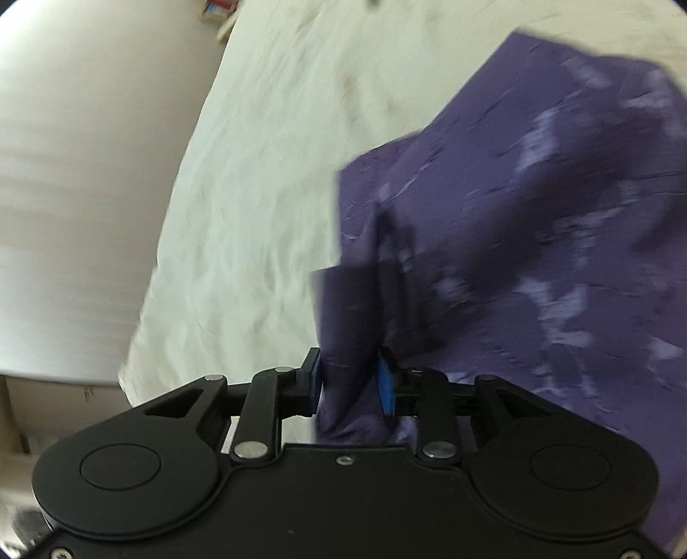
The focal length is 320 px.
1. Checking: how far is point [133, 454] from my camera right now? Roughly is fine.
5cm.
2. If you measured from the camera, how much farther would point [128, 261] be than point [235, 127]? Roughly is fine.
68cm.
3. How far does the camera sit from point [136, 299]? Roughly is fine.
117cm.
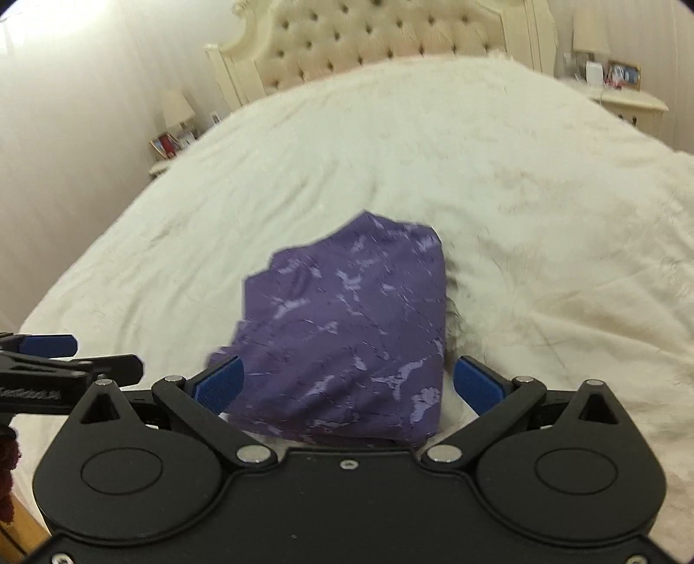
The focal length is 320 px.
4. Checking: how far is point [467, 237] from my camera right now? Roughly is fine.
39cm.
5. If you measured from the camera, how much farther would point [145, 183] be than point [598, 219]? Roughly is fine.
125cm.
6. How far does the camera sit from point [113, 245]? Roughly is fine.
71cm.
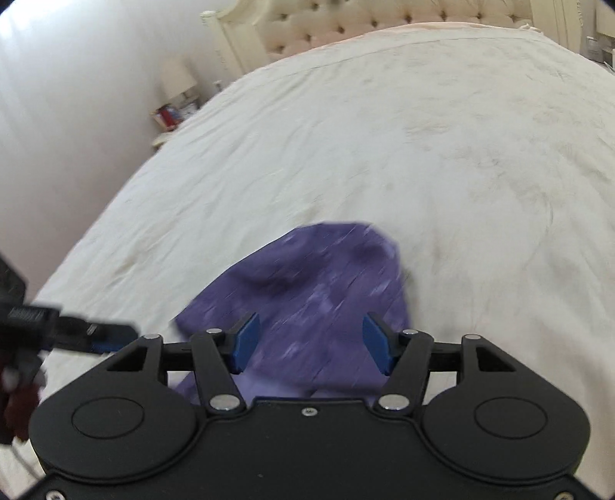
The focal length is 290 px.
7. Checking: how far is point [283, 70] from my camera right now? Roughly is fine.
87cm.
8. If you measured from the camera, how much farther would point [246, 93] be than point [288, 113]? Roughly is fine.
25cm.
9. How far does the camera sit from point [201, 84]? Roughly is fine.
138cm.
